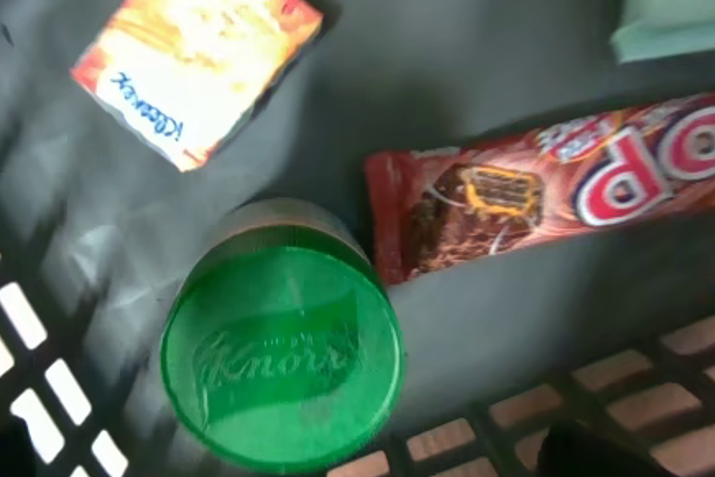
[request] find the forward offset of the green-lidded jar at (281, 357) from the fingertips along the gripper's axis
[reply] 4.5 centimeters more.
